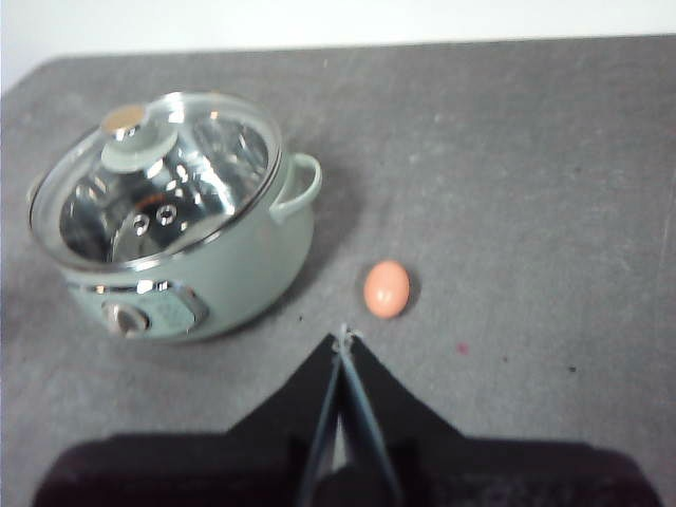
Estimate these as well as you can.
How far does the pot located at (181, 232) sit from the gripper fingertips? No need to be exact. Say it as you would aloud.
Four hundred thirty-six millimetres.

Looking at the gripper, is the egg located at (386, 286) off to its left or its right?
Right.

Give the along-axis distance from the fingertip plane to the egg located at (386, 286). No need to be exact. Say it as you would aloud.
Two hundred eighty millimetres.

